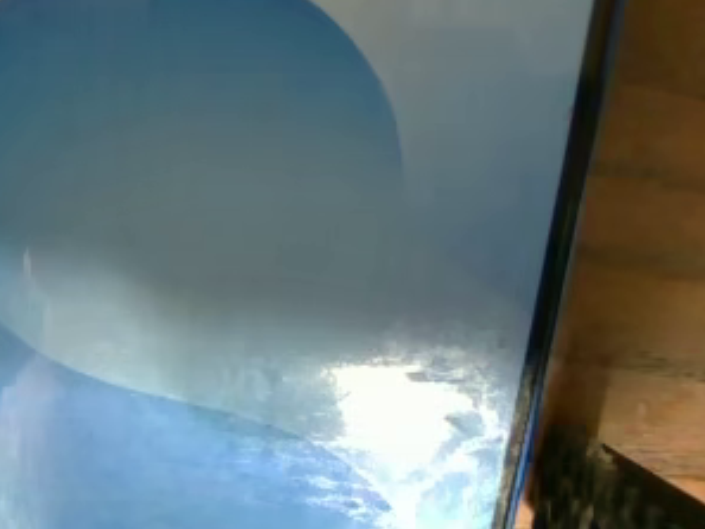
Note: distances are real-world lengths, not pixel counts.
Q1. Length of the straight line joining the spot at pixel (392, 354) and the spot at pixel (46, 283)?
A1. Approximately 3.9 cm

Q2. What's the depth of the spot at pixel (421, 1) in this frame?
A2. Approximately 7.0 cm

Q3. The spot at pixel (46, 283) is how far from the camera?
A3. Approximately 7.9 cm

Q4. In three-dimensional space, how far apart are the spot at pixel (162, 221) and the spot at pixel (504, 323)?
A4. Approximately 3.9 cm

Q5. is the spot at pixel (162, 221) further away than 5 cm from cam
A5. Yes

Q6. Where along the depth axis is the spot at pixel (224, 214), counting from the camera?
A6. Approximately 7.7 cm

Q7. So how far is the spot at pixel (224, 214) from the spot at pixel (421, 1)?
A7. Approximately 2.8 cm

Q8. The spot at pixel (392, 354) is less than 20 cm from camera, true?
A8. Yes

